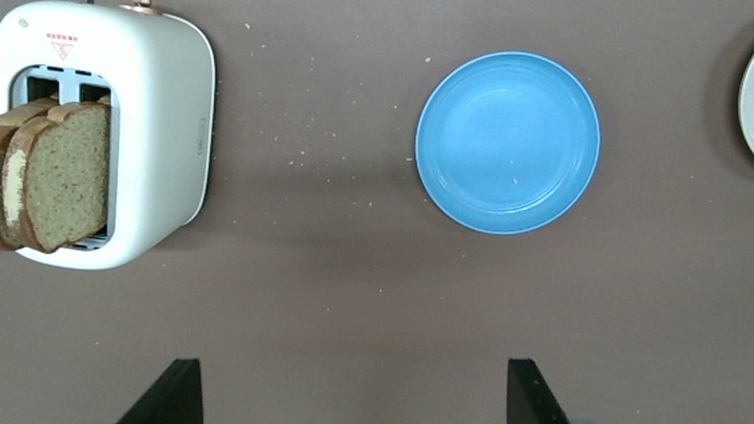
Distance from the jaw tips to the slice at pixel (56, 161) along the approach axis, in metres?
Approx. 0.219 metres.
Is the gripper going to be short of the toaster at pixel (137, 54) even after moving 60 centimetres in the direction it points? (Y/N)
N.
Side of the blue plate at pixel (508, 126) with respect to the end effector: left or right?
Right.
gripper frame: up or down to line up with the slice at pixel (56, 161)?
Up.
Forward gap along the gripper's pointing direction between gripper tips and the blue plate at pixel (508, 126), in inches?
Approx. 16.4 inches.
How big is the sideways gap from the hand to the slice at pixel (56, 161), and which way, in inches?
Left by 9.2 inches.
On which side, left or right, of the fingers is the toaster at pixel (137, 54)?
Left.
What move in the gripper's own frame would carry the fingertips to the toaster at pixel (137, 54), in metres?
Left by 0.189 metres, up by 0.134 metres and forward by 0.254 metres.
